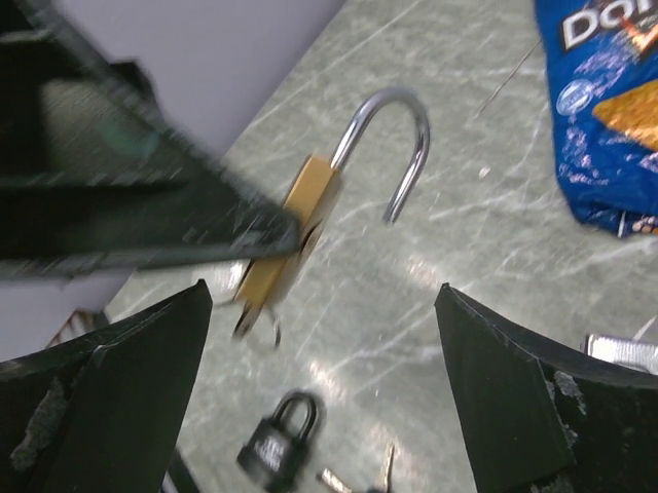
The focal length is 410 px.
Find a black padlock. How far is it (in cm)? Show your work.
Pixel: (272, 457)
Opposite edges: (258, 427), (307, 452)
Size in the image = sqrt((307 - 258)**2 + (452 - 427)**2) = 55 px
Actual size ~ 5.2 cm
Distance from the camera = focal length * actual size / size in the image = 410 * 5.2 / 55 = 38.8 cm
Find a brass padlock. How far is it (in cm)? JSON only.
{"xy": [268, 279], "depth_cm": 12.1}
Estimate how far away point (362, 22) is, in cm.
54.5
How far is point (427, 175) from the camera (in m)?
0.420
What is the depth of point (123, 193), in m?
0.109
